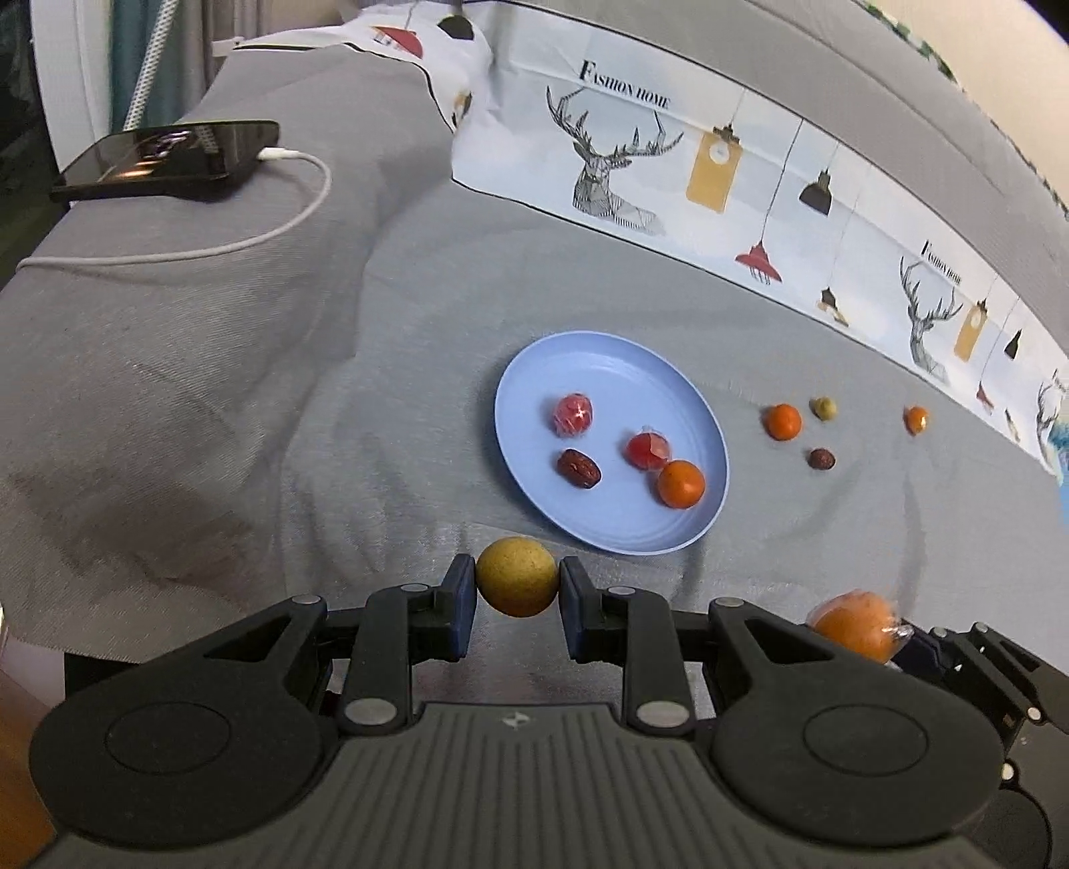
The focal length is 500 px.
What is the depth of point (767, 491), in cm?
40.9
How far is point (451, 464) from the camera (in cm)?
34.1
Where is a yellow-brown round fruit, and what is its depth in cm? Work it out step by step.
Pixel: (518, 580)
Endpoints: (517, 537), (517, 617)
Size in the image = 617 − 537 = 80 px
Real size ≈ 2.2 cm
Distance = focal length × real size / size in the image = 500 × 2.2 / 80 = 13.8 cm
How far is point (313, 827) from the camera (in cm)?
3.7
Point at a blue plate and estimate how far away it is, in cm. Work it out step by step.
Pixel: (636, 390)
Endpoints: (505, 372), (718, 514)
Size in the image = √((718 − 505)² + (514 − 372)²) = 256 px
Real size ≈ 19.7 cm
Distance = focal length × real size / size in the image = 500 × 19.7 / 256 = 38.5 cm
